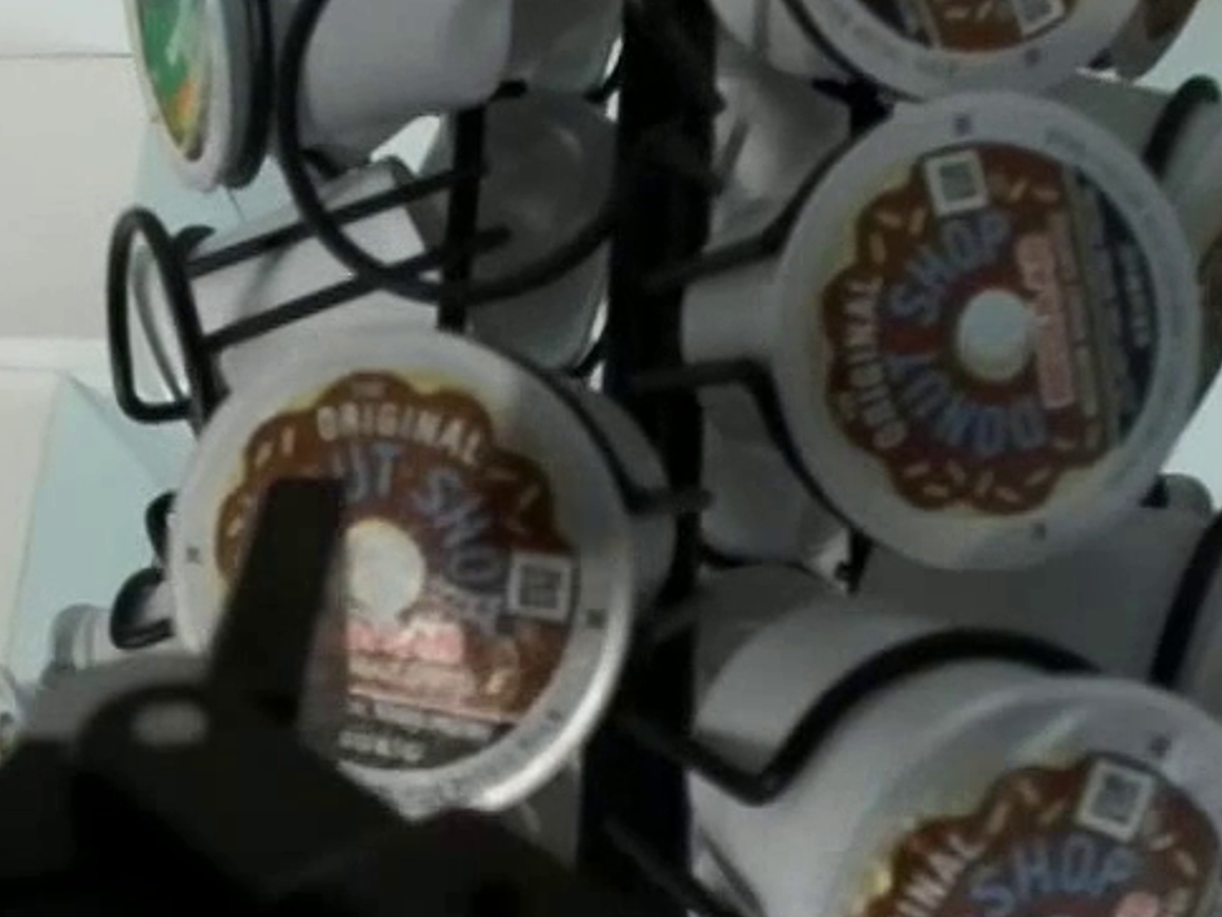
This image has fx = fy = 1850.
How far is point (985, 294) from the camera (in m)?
0.19
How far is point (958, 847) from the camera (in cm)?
16.4
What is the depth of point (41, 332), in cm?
56.3
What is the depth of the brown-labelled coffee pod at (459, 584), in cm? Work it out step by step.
Actual size: about 4.9 cm
Opposite edges: (223, 404), (609, 698)
Apparent size = sqrt((609 - 223)^2 + (698 - 404)^2) = 485 px
Depth = focal length * actual size / apparent size = 1850 * 4.9 / 485 = 18.7 cm
